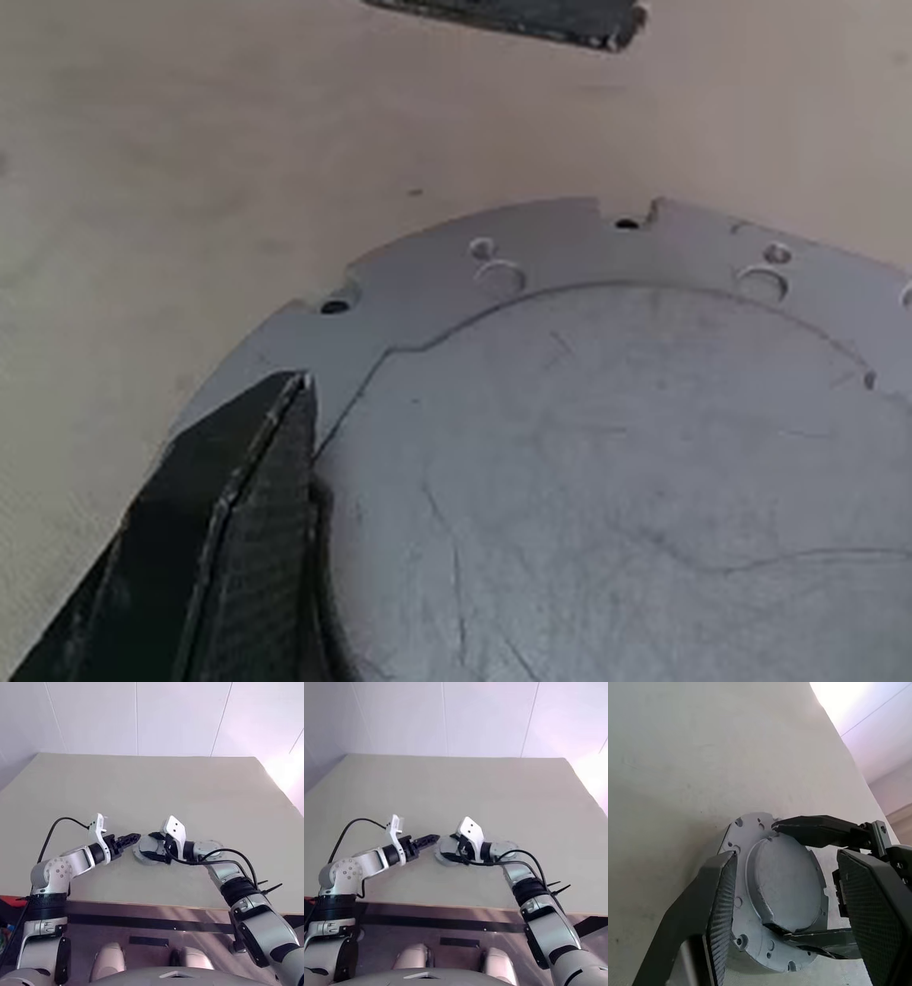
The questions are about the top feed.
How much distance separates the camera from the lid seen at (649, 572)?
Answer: 9.7 cm
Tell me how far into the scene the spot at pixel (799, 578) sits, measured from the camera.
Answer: 9.6 cm
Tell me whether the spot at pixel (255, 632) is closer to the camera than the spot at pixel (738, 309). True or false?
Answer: true
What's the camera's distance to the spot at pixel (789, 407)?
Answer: 10.6 cm
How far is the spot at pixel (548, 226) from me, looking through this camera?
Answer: 12.1 cm
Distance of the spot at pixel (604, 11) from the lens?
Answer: 9.9 cm
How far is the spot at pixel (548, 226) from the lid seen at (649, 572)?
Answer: 3.8 cm
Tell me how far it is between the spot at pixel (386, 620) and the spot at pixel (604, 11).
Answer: 5.0 cm
